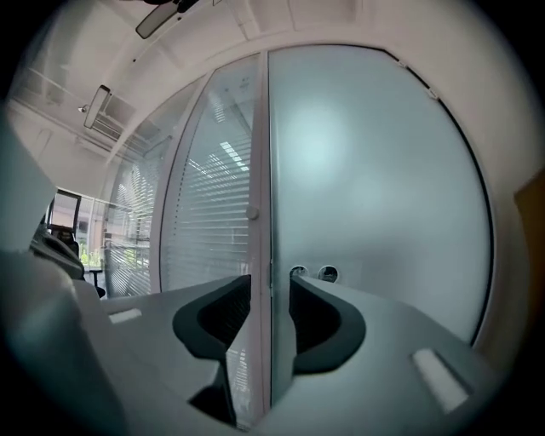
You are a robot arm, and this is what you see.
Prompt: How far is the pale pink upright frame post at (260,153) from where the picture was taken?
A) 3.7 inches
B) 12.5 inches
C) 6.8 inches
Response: B

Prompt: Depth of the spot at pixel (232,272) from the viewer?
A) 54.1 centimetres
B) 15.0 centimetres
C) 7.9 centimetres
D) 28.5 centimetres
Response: D

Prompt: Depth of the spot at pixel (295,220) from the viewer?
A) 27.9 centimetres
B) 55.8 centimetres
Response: A

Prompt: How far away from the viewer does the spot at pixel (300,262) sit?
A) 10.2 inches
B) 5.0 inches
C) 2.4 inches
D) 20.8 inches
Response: A

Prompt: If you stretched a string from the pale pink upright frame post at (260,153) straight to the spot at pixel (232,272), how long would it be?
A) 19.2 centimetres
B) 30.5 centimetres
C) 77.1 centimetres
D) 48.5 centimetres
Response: B

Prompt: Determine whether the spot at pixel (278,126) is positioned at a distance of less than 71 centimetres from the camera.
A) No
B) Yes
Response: B

